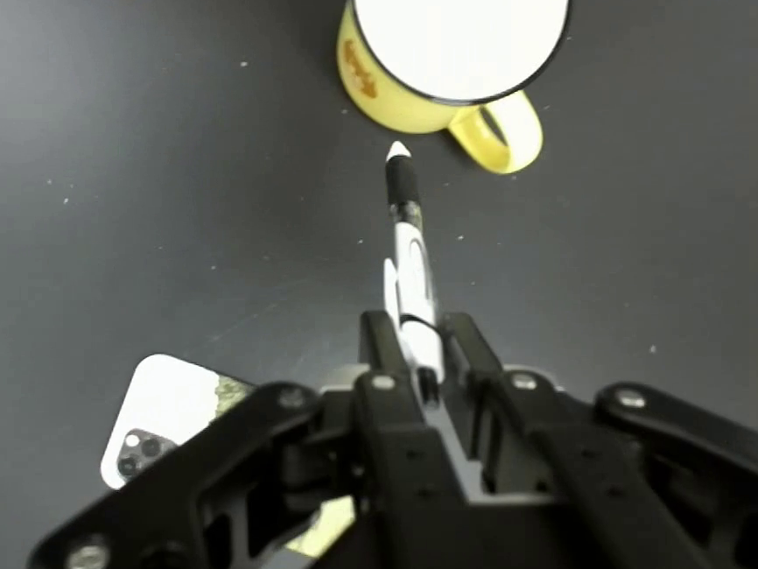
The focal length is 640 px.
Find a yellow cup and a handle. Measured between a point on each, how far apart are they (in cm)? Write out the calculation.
Yellow cup: at (411, 114), depth ≈ 31.4 cm
Handle: at (505, 153), depth ≈ 34.5 cm
Offset in the image plane ≈ 5.7 cm
Depth offset = 34.5 - 31.4 = 3.1 cm
Straight-line distance = √(offset in the image plane² + depth offset²) = √(5.7² + 3.1²) = 6.5 cm
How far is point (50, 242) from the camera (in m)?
0.34
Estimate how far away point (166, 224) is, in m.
0.35
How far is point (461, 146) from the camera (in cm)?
35.8
